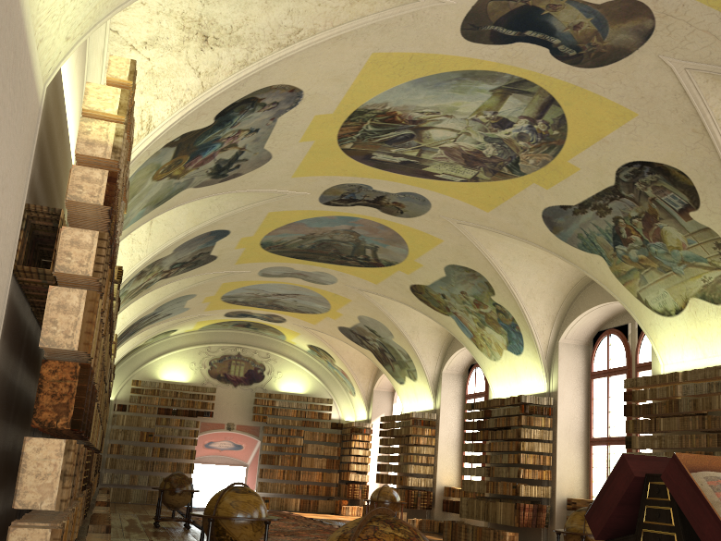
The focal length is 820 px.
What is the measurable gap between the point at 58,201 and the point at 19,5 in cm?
470

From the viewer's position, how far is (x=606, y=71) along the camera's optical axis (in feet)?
37.6

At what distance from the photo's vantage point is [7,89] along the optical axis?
460 cm

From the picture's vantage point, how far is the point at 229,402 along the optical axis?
35.5 meters

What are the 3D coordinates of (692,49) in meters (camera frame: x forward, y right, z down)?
(10.49, 4.33, -2.88)

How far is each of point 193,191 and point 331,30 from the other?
540 cm

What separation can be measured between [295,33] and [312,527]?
18.0 meters

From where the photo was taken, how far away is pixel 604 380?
781 inches

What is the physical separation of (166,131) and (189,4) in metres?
1.77

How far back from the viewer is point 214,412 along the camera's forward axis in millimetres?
35232

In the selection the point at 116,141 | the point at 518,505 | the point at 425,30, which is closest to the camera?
the point at 116,141

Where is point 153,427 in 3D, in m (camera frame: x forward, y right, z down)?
(33.65, -8.35, 6.37)

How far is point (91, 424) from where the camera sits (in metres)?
8.41

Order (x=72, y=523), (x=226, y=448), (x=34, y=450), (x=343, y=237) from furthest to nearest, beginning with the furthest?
(x=226, y=448)
(x=343, y=237)
(x=72, y=523)
(x=34, y=450)

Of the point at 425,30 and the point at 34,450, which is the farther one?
the point at 425,30

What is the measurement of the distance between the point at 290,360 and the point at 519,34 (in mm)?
27157

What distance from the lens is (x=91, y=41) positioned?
9718 millimetres

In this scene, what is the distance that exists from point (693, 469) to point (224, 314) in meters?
27.5

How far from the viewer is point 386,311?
26.5 metres

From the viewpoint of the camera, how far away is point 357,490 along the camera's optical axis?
111 feet

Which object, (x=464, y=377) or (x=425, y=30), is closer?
(x=425, y=30)

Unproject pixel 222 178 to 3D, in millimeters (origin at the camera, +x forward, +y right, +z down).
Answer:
(14732, -2451, -1627)
